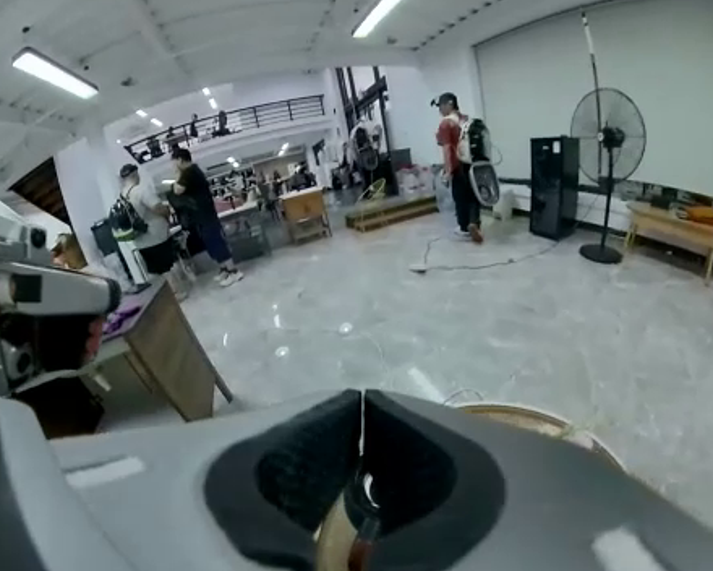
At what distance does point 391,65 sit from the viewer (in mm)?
3395

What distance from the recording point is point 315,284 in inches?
94.21

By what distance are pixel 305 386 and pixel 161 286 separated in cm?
86.7

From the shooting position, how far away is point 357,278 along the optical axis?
7.645 feet

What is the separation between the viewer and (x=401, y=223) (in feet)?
12.35

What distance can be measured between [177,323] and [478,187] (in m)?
2.66

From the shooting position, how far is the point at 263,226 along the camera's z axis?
3.74 meters

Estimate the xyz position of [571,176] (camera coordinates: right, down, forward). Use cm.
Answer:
(223.8, -110.7, 188.0)

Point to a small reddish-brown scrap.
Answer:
[358, 557]

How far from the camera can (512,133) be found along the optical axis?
9.357 ft

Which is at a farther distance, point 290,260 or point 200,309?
point 290,260

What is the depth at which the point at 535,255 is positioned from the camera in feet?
6.55

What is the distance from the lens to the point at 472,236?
2.56m

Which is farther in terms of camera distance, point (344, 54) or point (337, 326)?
point (344, 54)

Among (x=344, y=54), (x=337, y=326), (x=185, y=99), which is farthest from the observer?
(x=185, y=99)

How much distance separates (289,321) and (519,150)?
3.86 meters

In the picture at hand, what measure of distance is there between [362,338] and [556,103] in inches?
143.97

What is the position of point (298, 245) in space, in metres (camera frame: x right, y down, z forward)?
(-0.901, -0.615, 3.703)
